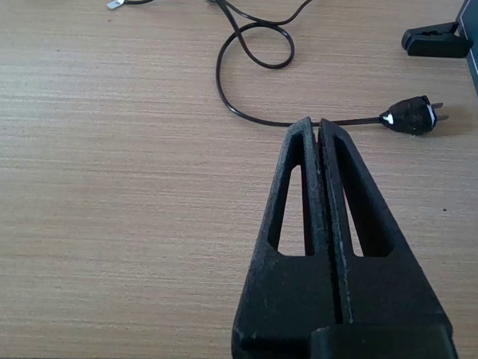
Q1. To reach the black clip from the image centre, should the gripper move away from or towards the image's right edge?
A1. towards

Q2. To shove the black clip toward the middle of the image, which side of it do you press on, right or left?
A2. right

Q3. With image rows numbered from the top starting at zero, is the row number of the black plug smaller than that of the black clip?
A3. no

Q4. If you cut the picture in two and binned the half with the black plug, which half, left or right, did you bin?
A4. right

